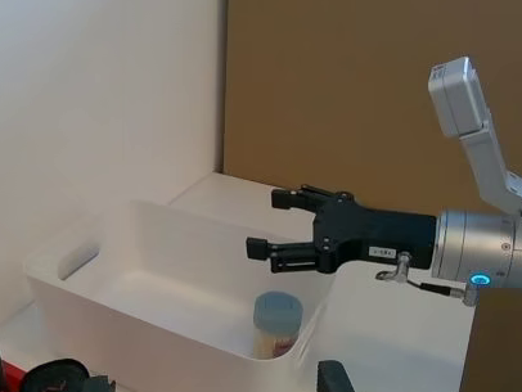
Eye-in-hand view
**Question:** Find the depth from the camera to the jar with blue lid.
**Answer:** Roughly 499 millimetres

